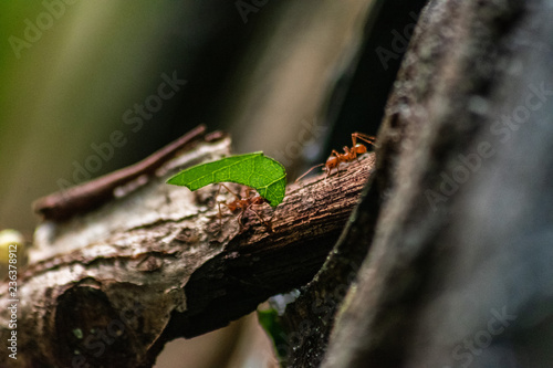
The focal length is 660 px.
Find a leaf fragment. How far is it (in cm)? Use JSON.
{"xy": [239, 174], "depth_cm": 8.5}
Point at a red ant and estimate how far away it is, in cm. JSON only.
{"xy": [346, 154], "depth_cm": 10.0}
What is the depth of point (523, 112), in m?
0.065
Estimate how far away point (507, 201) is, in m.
0.064
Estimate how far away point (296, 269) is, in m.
0.087
